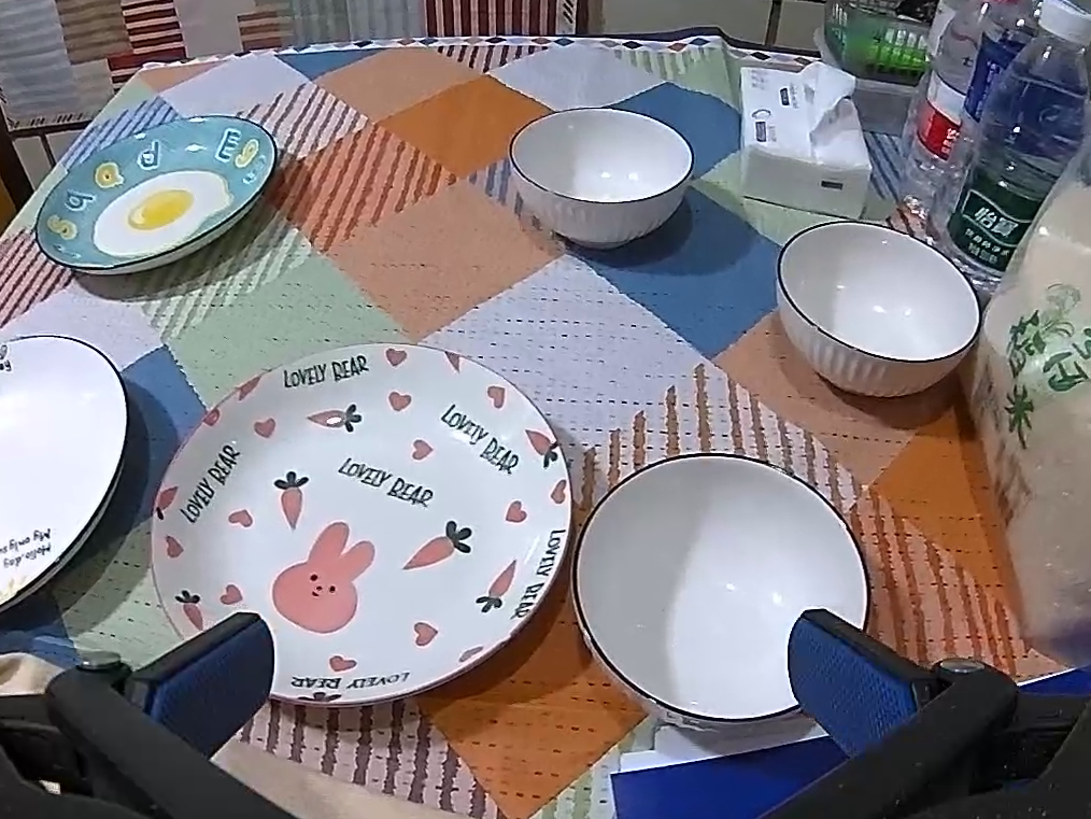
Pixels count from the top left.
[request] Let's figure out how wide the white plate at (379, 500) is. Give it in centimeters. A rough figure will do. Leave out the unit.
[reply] 20
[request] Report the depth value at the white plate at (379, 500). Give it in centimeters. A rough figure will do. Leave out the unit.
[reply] 39
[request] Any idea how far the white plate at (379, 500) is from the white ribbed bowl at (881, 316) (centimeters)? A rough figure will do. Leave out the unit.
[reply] 31
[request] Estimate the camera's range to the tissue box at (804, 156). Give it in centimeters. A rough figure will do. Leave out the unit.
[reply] 51
